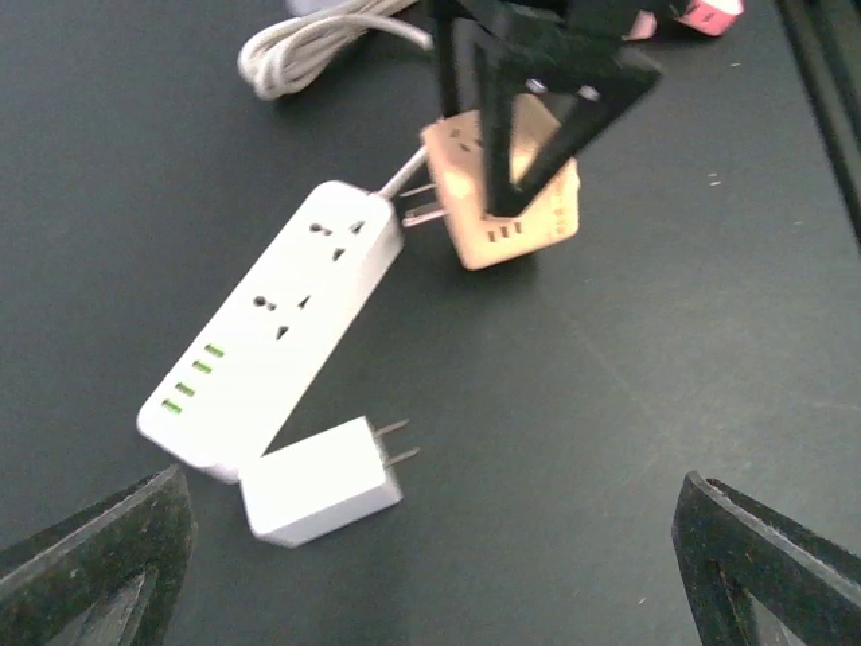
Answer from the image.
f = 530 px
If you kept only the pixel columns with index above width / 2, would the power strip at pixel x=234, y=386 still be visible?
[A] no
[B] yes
[A]
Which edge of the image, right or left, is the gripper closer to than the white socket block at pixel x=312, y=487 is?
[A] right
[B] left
[A]
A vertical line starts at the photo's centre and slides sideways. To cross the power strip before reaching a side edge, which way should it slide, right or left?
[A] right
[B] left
[B]
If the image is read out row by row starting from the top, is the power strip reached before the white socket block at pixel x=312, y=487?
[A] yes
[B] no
[A]
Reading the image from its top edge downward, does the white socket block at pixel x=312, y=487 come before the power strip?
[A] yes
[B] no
[B]
